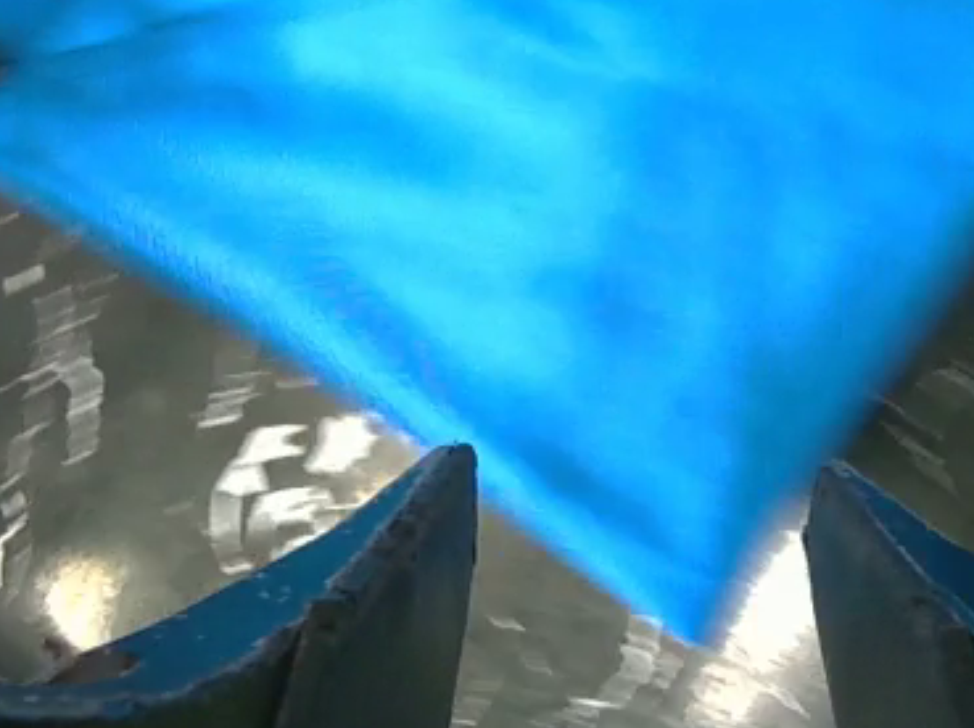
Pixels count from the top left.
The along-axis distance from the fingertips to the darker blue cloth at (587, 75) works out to 3.6 in.
